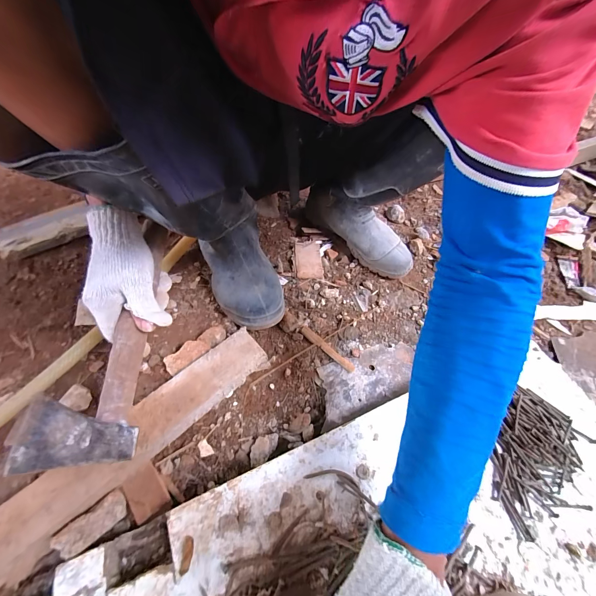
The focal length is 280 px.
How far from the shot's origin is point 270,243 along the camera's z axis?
558 mm

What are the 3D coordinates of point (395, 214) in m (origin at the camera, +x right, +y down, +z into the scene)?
(0.212, -0.183, 0.611)

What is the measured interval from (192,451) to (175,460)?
2.2 centimetres

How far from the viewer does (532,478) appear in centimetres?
29.9

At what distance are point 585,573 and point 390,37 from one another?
18.38 inches

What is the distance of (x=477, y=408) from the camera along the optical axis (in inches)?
8.04

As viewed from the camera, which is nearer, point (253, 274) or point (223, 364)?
point (223, 364)

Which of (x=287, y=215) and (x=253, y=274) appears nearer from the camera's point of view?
(x=253, y=274)

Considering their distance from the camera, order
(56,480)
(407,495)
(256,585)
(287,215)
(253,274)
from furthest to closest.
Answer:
(287,215)
(253,274)
(56,480)
(256,585)
(407,495)

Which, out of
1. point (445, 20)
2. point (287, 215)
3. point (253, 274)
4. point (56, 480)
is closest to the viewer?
point (445, 20)

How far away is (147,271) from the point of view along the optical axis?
0.328 meters

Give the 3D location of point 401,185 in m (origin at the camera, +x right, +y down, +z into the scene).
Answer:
(0.157, -0.170, 0.426)

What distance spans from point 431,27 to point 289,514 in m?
0.396

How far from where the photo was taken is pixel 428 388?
0.732 ft

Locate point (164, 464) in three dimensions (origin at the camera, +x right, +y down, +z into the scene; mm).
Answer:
(-158, 198, 333)

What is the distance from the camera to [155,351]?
40.3 cm

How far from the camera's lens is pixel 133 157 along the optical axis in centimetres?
20.2

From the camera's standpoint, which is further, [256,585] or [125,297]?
[125,297]

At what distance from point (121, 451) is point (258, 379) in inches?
6.87

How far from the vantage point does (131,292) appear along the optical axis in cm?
31.7

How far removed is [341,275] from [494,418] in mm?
356

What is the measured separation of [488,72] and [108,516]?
485mm

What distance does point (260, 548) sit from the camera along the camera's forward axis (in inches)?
10.50
